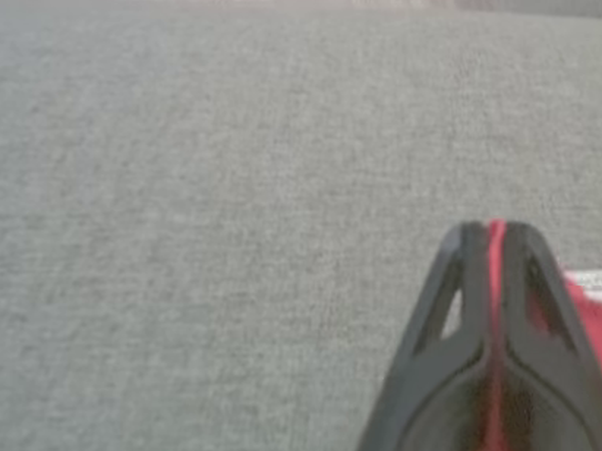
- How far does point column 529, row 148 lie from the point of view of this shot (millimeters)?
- About 194 millimeters
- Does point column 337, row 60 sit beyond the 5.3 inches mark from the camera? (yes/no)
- Yes
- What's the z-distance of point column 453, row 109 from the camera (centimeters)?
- About 21.1 centimeters
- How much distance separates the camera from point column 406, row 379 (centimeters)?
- About 7.8 centimeters
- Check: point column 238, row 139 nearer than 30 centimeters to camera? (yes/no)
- Yes
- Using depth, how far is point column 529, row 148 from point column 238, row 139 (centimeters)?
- About 8.1 centimeters
